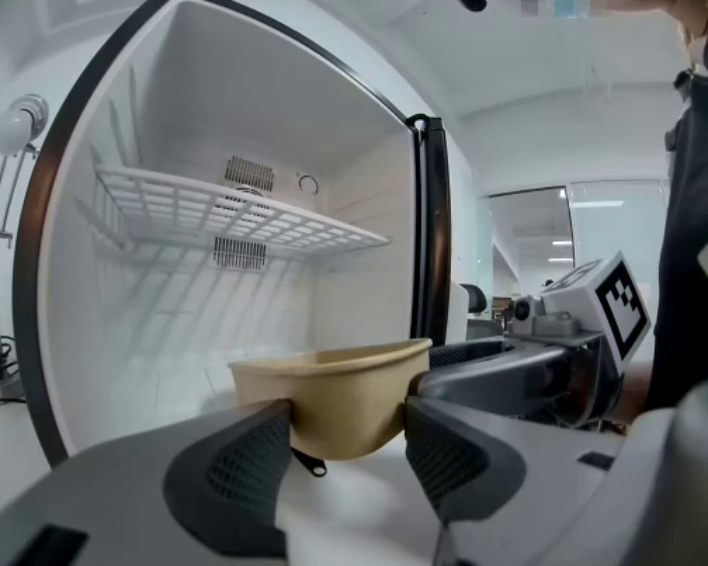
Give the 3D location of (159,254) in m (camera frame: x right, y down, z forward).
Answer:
(-0.284, -0.047, 0.242)

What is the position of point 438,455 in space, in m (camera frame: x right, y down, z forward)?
(0.031, 0.061, 0.058)

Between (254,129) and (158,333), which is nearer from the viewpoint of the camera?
(158,333)

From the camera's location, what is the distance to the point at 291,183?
40.0cm

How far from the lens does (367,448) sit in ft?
0.27

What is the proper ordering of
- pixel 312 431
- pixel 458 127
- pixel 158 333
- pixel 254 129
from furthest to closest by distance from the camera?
1. pixel 458 127
2. pixel 254 129
3. pixel 158 333
4. pixel 312 431

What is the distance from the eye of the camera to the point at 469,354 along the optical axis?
0.17m

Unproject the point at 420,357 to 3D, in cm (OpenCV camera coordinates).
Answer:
(3.4, 3.8, 10.2)

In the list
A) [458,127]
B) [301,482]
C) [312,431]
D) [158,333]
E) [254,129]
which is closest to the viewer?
[312,431]

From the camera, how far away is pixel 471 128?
2.22 metres

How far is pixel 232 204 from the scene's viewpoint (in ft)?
0.63

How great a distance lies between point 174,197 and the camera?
16.1cm

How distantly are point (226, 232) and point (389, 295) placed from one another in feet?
0.89

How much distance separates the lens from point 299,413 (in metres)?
0.08

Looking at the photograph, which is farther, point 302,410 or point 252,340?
point 252,340

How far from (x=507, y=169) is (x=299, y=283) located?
9.190 ft

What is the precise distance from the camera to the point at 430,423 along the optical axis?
67 millimetres

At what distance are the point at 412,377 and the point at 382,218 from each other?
0.984ft

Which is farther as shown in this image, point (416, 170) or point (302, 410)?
point (416, 170)

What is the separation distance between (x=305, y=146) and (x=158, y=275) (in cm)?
33.7

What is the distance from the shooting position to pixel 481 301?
110.3 cm

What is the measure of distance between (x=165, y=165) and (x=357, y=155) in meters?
0.34

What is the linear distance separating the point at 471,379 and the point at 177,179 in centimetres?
25.1
